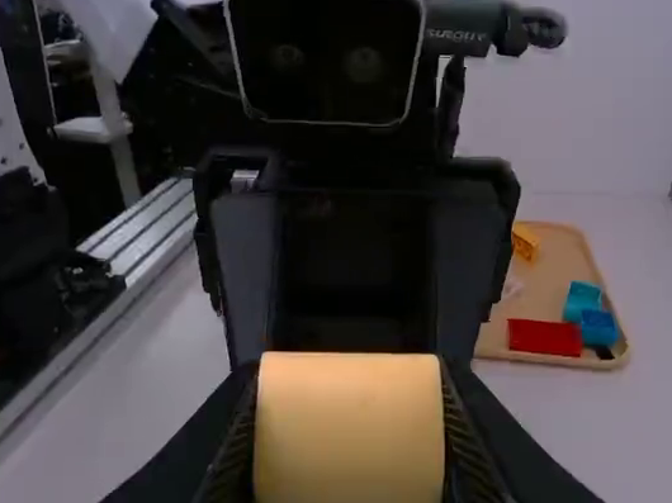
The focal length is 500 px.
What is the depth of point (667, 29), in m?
0.67
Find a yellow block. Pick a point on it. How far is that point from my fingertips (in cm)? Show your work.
Where the fingertips would meet: pixel (353, 387), depth ≈ 9.5 cm
Yellow block: pixel (350, 423), depth ≈ 7.9 cm
Forward = object depth − fingertip depth = 7.9 − 9.5 = -1.6 cm
Right of the fingertips ≈ -0.1 cm
Down from the fingertips ≈ 0.0 cm
Distance = √(forward² + right² + down²) = √((-1.6)² + (-0.1)² + 0.0²) = 1.6 cm
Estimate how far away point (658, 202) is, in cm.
74.5
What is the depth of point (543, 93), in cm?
73.6
